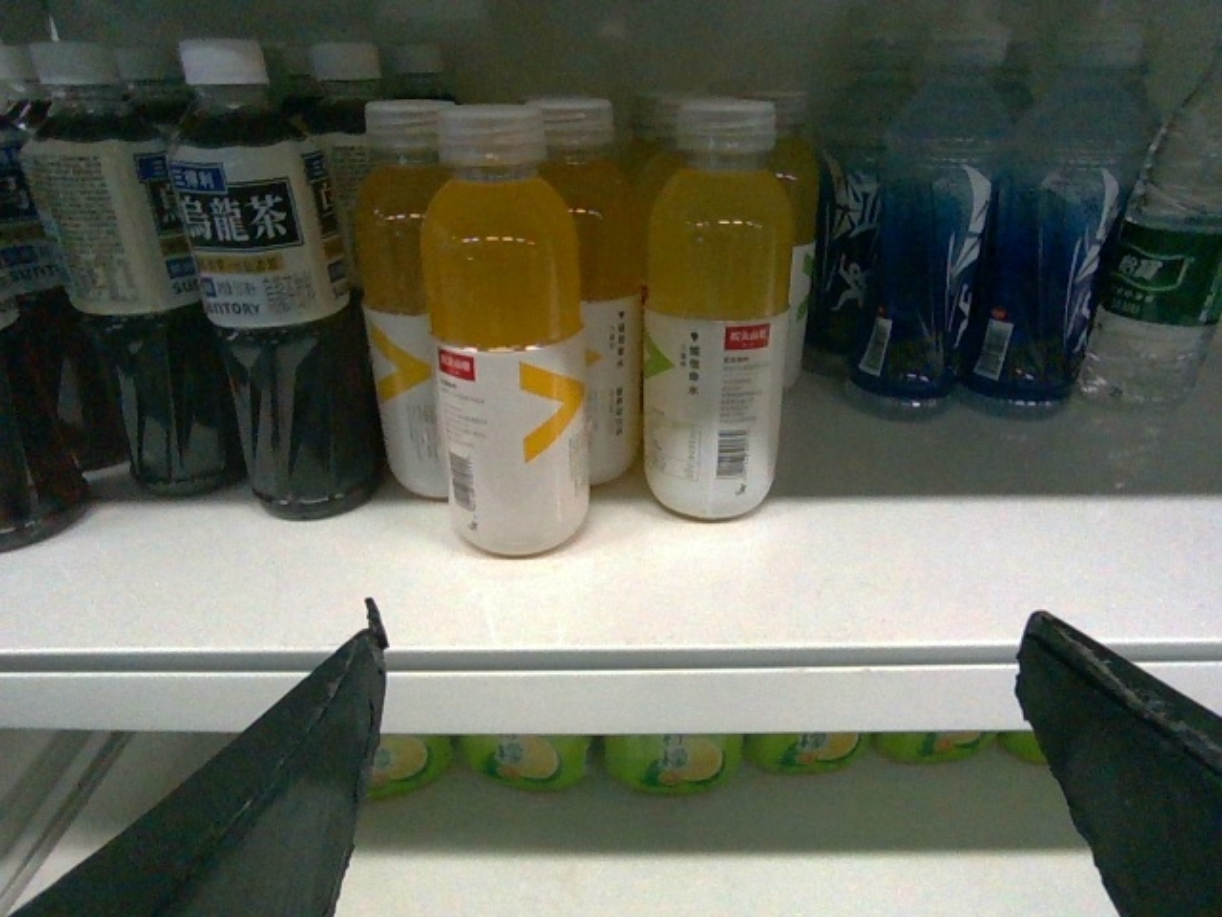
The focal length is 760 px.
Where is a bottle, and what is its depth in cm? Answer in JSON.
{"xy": [252, 182], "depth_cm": 30.3}
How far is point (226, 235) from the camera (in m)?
0.312
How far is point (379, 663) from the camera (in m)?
0.098
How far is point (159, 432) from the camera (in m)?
0.383
